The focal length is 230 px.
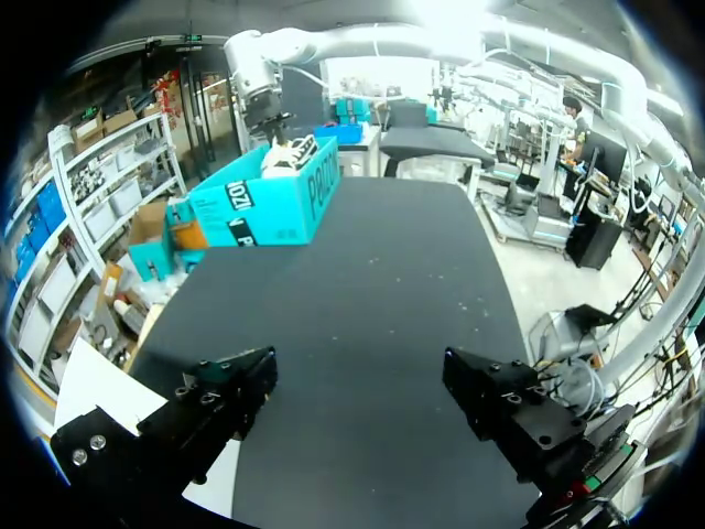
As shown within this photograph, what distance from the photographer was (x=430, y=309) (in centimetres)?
35.2

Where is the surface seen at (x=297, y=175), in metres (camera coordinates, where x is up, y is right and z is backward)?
(0.172, -0.111, -0.388)

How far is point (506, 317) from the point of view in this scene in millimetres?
324

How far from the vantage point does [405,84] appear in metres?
3.54

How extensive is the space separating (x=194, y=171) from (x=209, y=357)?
2598 millimetres

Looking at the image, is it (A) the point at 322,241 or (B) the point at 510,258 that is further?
(B) the point at 510,258

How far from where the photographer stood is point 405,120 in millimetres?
1866

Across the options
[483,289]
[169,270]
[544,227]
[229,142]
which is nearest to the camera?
[483,289]

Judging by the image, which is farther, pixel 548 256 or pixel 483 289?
pixel 548 256

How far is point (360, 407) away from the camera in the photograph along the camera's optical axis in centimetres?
24.8

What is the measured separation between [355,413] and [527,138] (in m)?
4.04

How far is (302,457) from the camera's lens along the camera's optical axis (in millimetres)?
199

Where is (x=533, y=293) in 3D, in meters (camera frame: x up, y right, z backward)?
(-0.153, 1.179, -1.249)

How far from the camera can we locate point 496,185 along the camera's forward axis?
2.50m

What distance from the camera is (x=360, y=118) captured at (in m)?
1.69

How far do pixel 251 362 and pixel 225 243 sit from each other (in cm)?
51.5

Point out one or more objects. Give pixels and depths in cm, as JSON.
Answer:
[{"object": "teal shoebox", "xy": [264, 204], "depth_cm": 42.3}, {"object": "bare black table", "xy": [375, 265], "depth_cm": 43.2}]

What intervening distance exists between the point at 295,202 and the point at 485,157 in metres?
1.22
